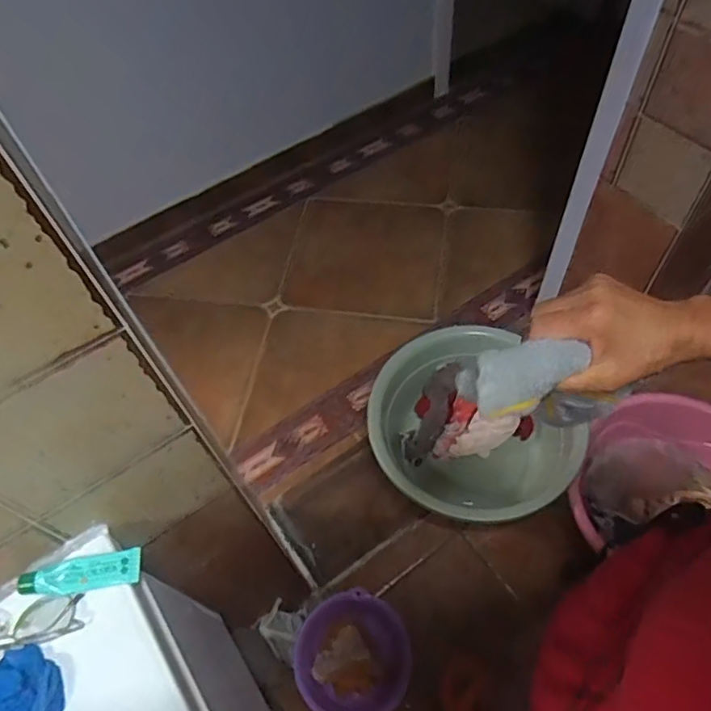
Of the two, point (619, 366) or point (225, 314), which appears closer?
point (619, 366)

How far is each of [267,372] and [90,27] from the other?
103.3cm

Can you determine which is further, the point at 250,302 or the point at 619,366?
the point at 250,302

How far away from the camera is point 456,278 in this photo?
1.761m

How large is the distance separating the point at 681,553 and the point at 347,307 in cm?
139.6

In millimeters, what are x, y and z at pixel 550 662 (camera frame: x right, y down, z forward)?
(159, 250, 464)

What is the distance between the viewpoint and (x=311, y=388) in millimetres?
1600

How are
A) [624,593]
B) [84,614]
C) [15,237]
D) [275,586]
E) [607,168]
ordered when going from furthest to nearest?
[275,586] > [607,168] > [84,614] > [624,593] > [15,237]

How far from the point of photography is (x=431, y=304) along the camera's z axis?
1.764 m

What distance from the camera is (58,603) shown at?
0.552 m

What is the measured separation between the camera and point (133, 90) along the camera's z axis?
65.72 inches

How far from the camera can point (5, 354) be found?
386 millimetres

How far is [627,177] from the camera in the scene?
41.96 inches

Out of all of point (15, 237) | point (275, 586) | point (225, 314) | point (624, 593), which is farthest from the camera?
point (225, 314)

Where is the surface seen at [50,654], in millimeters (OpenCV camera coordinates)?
(-279, 274, 522)

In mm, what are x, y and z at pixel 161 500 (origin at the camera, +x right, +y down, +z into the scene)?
(-216, 161, 633)

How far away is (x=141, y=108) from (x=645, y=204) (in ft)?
4.674

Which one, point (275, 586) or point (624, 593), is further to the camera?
point (275, 586)

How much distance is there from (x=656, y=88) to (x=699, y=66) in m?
0.069

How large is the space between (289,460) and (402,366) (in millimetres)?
383

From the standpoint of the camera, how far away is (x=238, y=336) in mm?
1656

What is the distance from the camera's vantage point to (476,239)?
1.726 m

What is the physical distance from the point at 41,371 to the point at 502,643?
3.584ft
